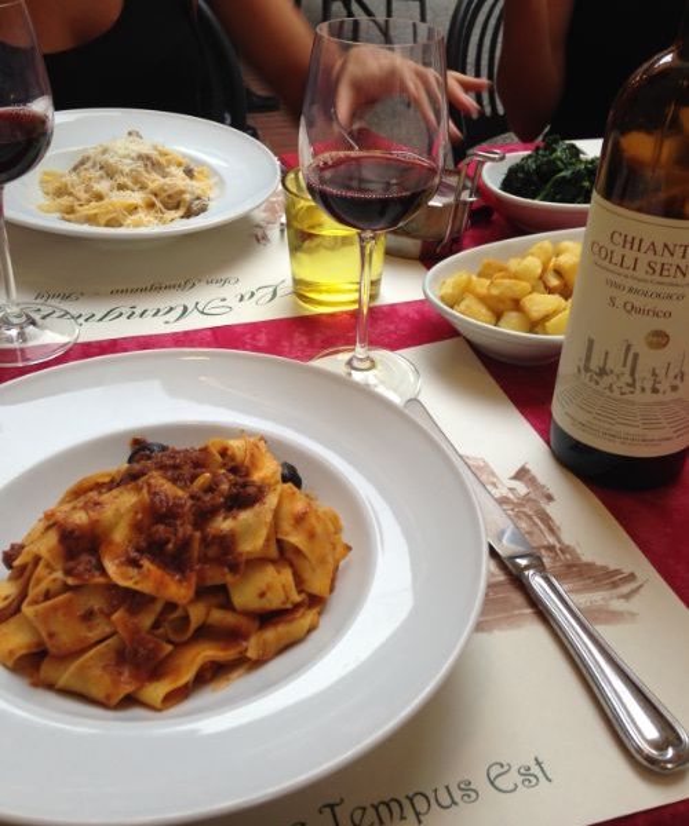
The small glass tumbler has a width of 65 mm.
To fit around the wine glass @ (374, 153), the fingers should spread 84 mm.
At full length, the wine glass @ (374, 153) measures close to 212 mm.
